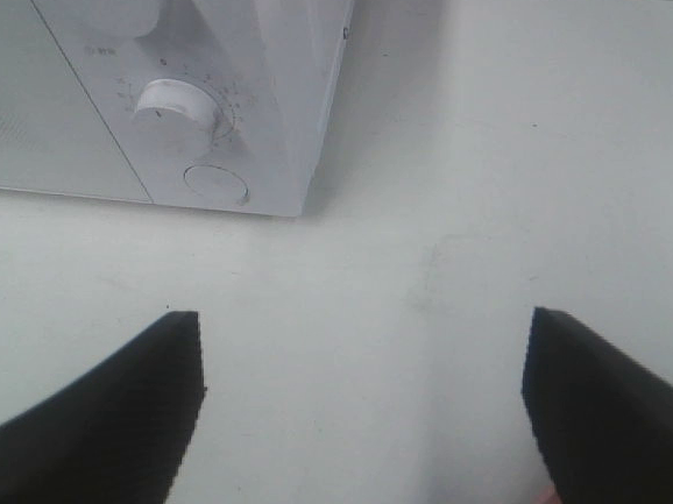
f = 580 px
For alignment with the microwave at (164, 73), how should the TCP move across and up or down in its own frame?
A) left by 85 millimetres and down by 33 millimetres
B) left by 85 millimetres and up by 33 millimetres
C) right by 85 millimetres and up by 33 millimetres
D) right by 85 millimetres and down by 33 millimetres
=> B)
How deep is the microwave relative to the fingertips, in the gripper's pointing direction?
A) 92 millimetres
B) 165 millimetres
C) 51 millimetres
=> B)
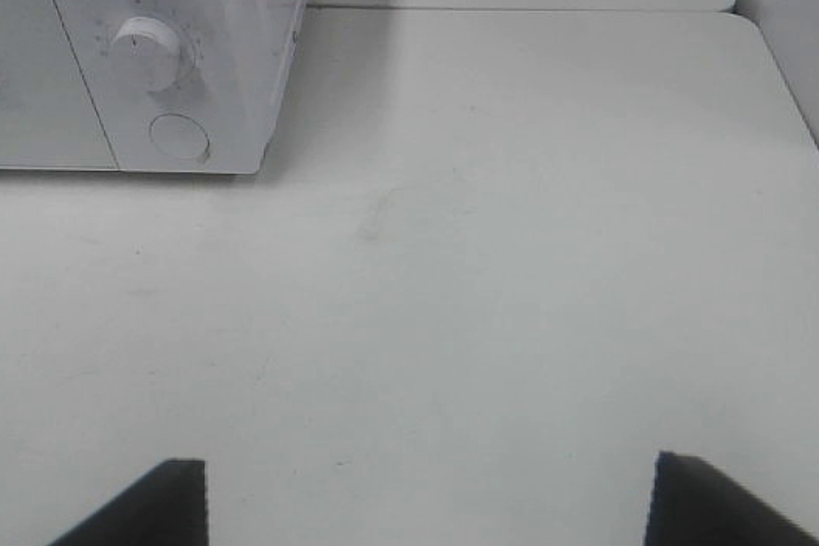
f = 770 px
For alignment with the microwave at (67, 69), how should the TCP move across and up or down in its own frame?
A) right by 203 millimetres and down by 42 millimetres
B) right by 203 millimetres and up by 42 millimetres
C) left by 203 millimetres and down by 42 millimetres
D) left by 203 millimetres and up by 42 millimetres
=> D)
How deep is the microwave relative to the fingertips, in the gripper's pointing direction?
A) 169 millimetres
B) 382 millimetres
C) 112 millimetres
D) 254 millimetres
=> B)
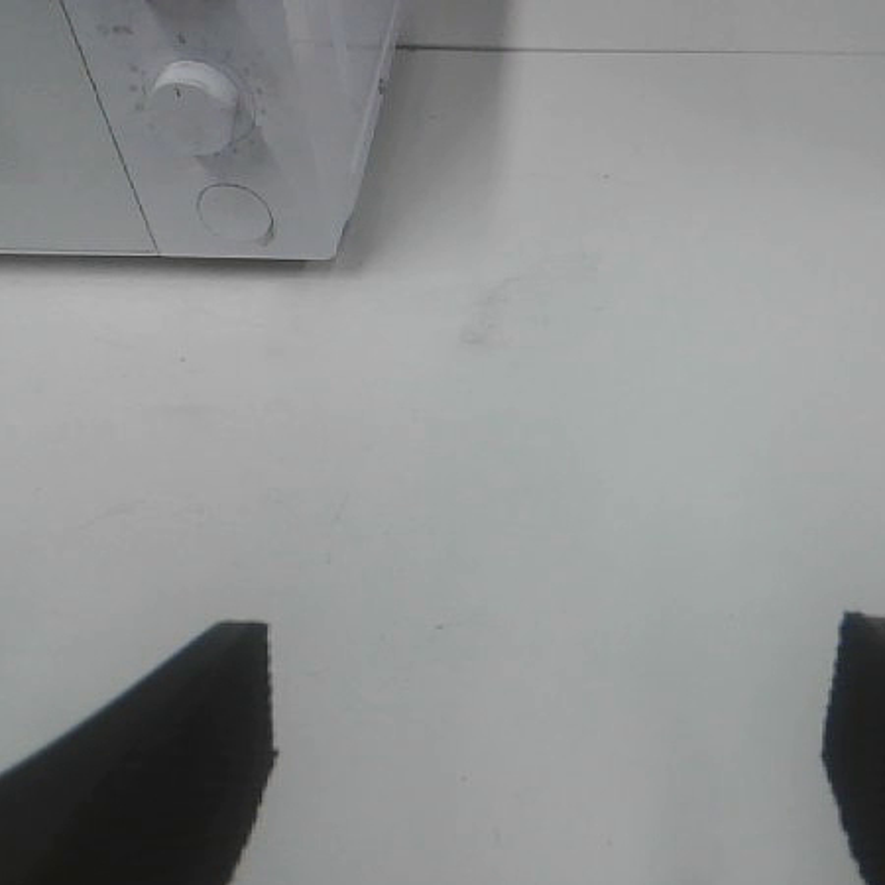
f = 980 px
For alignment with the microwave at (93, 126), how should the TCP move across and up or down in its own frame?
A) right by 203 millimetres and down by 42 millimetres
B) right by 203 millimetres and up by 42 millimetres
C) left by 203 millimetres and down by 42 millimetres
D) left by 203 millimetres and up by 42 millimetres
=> D)
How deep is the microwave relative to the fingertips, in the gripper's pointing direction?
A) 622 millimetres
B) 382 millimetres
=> B)
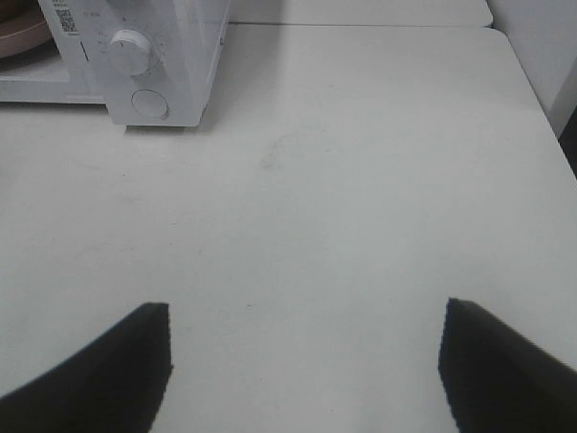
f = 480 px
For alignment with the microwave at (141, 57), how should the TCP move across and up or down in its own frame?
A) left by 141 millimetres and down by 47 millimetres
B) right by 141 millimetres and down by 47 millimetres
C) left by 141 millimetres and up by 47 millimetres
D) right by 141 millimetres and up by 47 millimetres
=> C)
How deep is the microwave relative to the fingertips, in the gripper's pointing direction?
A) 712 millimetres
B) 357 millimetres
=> B)
